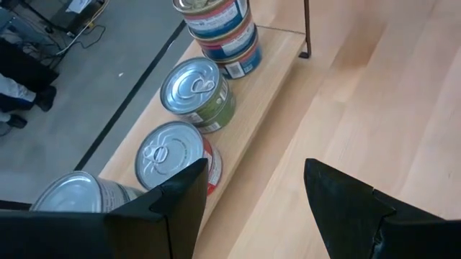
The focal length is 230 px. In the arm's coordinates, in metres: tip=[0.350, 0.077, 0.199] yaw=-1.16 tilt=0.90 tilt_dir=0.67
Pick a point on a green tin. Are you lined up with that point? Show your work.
Green tin: at (198, 90)
Spot straight below the gripper: (294, 226)
Offset right in the image ≈ -0.087 m
Offset up in the image ≈ 0.147 m
Image right, in the arm's axes = (cos(yaw), sin(yaw)) = (cos(-1.16), sin(-1.16)) = (0.399, -0.917)
Image up, in the arm's axes = (-sin(yaw), cos(yaw)) = (0.917, 0.399)
Move = offset right · image right + offset up · image up = -0.087 · (0.399, -0.917) + 0.147 · (0.917, 0.399) = (0.100, 0.138) m
Target = tip + move = (0.350, 0.077) + (0.100, 0.138) = (0.450, 0.215) m
Distance to move = √(0.100² + 0.138²) = 0.170 m
Lined up (within 0.02 m)? 0.170 ≥ 0.02, so no
